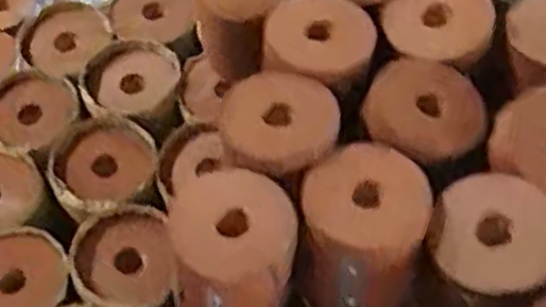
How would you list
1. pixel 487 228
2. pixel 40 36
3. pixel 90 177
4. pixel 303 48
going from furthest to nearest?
1. pixel 40 36
2. pixel 90 177
3. pixel 303 48
4. pixel 487 228

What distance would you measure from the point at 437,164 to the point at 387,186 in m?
0.037

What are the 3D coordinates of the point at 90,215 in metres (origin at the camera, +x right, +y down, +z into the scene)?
(-0.140, 0.047, 0.629)

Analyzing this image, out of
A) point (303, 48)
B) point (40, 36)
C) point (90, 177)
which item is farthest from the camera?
point (40, 36)

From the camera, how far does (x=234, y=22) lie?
62.4 cm

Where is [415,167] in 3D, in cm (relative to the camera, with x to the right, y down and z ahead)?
(9.2, 0.9, 52.7)

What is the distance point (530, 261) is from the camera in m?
0.488

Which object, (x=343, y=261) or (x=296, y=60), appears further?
(x=296, y=60)

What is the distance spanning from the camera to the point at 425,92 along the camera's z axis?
558mm

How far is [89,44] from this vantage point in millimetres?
734

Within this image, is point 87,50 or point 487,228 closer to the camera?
point 487,228

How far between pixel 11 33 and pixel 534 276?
2.129ft

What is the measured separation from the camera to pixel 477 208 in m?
0.510

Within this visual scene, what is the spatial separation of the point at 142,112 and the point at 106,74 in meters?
0.050

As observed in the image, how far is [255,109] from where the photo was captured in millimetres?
546

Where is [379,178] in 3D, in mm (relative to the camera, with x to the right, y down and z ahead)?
(68, 16, 523)

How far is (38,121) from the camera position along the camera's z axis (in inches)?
27.28

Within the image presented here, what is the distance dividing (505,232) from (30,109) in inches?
16.18

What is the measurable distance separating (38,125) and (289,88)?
25.5cm

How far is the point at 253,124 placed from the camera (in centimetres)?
54.1

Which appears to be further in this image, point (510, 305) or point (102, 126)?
point (102, 126)

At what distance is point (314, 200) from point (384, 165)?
0.174 feet

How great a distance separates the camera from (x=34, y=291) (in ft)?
1.987
